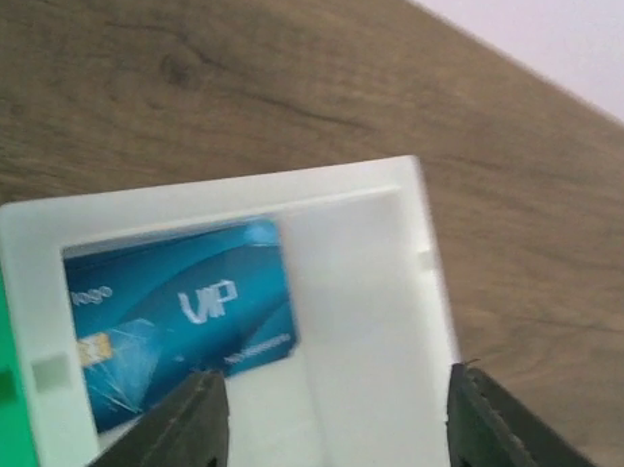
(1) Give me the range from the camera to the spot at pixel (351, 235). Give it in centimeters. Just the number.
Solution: 18.9
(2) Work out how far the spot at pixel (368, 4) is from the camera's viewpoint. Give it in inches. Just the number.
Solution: 10.8
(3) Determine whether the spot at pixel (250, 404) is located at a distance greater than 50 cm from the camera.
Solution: no
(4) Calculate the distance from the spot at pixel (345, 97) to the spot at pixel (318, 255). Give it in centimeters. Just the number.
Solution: 9.3
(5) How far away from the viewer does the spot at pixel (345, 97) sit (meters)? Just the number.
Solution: 0.259
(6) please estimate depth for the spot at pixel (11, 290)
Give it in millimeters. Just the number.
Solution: 107
